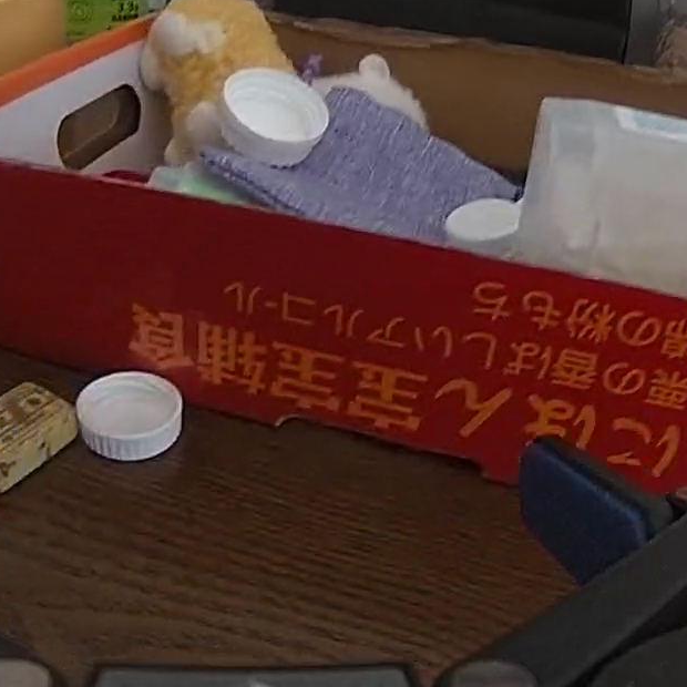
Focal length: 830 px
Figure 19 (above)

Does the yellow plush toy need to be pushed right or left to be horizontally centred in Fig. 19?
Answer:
Right.
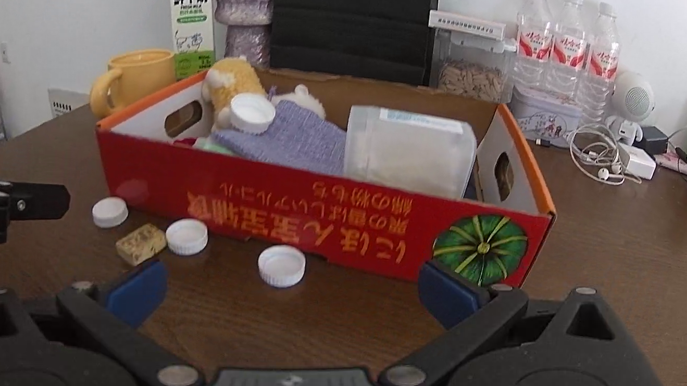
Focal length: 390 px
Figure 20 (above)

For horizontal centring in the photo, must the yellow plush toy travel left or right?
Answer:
Right.
